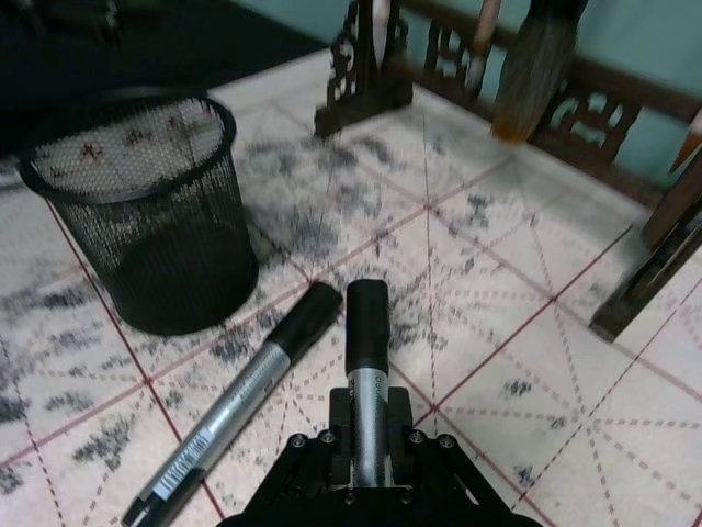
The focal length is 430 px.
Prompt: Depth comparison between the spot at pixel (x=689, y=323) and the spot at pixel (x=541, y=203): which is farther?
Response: The spot at pixel (x=541, y=203).

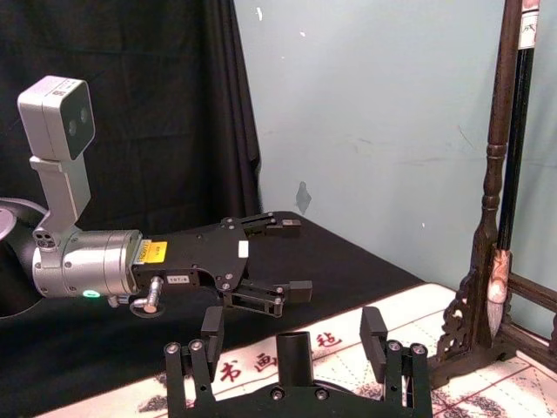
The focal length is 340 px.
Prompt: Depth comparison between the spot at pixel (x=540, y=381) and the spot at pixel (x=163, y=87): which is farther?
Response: The spot at pixel (x=163, y=87).

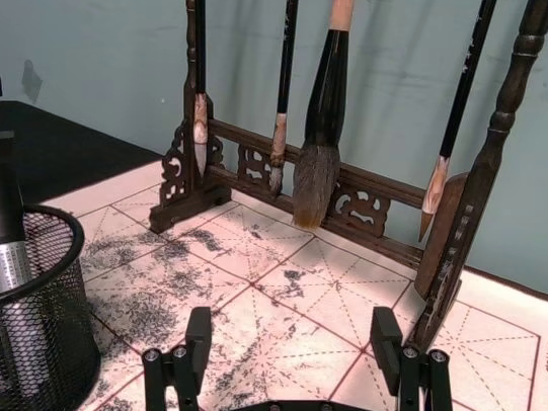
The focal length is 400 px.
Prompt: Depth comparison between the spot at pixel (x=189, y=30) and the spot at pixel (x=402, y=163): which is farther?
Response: The spot at pixel (x=402, y=163).

